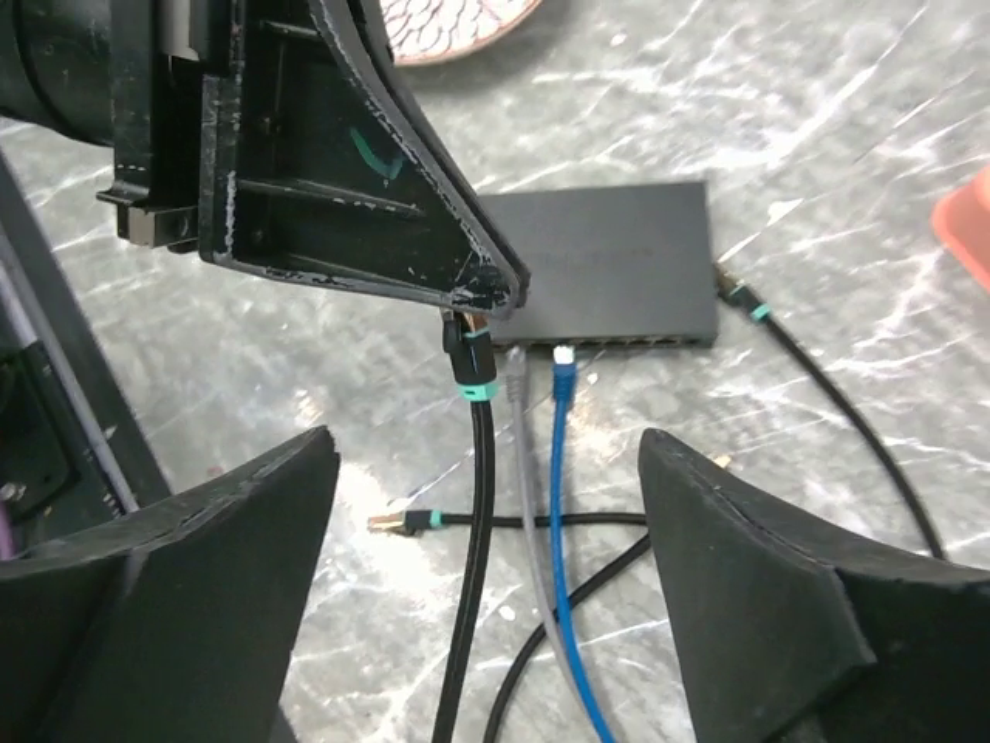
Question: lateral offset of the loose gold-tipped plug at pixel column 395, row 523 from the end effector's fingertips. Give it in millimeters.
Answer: Left: 61 millimeters.

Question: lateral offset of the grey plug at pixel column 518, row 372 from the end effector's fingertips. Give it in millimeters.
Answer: Right: 11 millimeters.

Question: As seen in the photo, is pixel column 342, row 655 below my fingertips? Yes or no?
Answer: Yes.

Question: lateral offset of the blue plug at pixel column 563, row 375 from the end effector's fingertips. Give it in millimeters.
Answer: Right: 37 millimeters.

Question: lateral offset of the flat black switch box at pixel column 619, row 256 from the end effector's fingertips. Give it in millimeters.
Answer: Right: 70 millimeters.

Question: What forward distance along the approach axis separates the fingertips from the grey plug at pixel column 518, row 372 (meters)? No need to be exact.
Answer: About 0.15 meters.

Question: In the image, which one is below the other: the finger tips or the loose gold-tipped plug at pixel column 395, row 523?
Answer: The loose gold-tipped plug at pixel column 395, row 523.

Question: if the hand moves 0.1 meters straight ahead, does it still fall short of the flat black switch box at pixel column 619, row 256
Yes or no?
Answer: Yes.

